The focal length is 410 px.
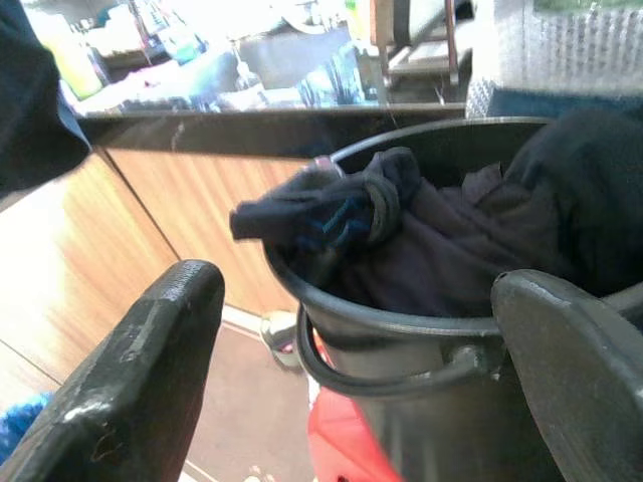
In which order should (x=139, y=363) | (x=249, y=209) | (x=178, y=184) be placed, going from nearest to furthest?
(x=139, y=363) → (x=249, y=209) → (x=178, y=184)

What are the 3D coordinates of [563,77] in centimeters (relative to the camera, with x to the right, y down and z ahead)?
(19.9, -13.8, 33.5)

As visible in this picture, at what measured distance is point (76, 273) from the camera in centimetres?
109.6

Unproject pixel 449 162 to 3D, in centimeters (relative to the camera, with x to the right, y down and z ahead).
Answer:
(13.3, -8.6, 43.2)

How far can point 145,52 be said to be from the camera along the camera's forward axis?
128.9 cm

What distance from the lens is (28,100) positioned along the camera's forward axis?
0.278 m

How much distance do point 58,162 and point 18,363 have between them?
969mm

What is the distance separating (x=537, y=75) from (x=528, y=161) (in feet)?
0.402

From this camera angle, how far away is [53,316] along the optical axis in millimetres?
1076

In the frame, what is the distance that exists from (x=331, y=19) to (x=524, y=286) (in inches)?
44.19

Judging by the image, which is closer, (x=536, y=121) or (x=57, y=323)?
(x=536, y=121)

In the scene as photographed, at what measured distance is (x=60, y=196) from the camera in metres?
1.046

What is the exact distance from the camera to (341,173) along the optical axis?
0.332 metres

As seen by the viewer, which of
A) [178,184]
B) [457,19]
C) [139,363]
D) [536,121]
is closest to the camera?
[139,363]

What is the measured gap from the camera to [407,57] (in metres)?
0.657

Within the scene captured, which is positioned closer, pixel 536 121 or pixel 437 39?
pixel 536 121

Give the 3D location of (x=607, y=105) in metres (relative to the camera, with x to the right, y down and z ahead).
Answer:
(0.232, -0.113, 0.331)

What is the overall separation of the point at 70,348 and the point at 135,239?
0.347 metres

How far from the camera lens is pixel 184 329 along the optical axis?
73 mm

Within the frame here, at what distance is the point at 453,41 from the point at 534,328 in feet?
1.901

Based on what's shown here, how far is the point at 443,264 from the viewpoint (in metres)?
0.269

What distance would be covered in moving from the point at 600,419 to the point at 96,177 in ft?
4.102
